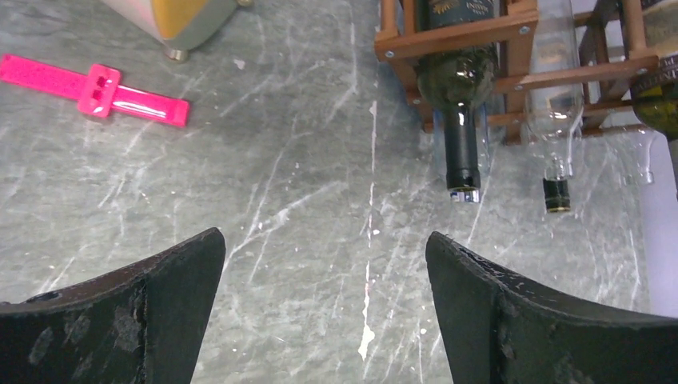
> What's the z-distance of the spot at pixel [293, 284] from the camera in cm?
Approximately 38.7 cm
> Which one is closer to the lens, the spot at pixel [506, 56] or the spot at pixel [666, 221], in this image?
The spot at pixel [506, 56]
> What's the distance from my viewpoint to the spot at pixel [221, 291] in cm?
Approximately 35.6 cm
> From the camera's point of view, which is nearer: the spot at pixel [468, 284] or the spot at pixel [455, 238]?
The spot at pixel [468, 284]
